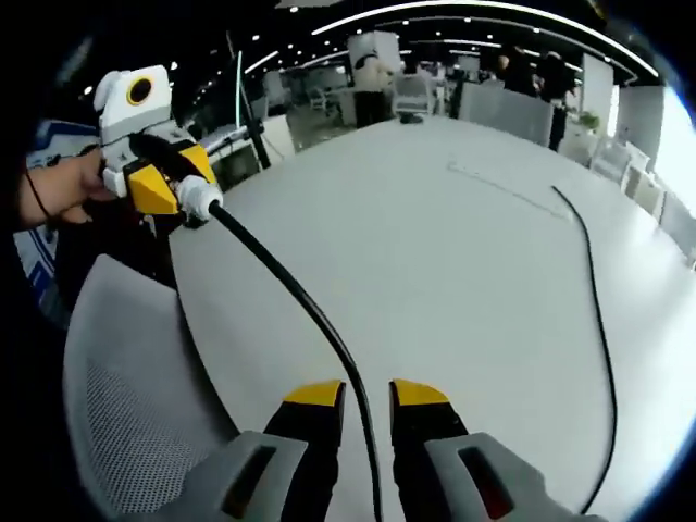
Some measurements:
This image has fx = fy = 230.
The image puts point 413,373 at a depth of 7.5 inches.
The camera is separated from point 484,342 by 7.8 inches.
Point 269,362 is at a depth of 8.3 inches.
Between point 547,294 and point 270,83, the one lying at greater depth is point 270,83.
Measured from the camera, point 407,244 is 12.0 inches away.
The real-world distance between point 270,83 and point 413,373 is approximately 222.8 inches.
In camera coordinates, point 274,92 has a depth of 146.2 inches.
